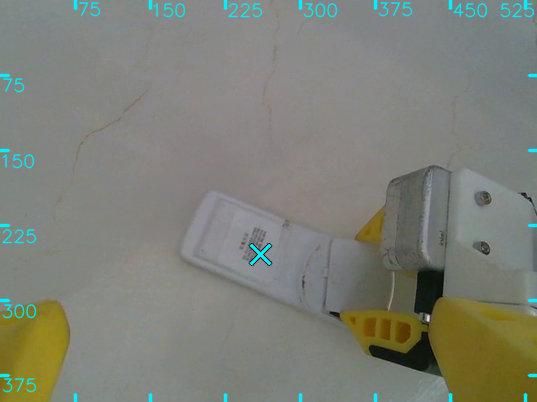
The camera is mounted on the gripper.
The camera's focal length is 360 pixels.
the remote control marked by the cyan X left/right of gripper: right
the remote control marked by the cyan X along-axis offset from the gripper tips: 5.5 in
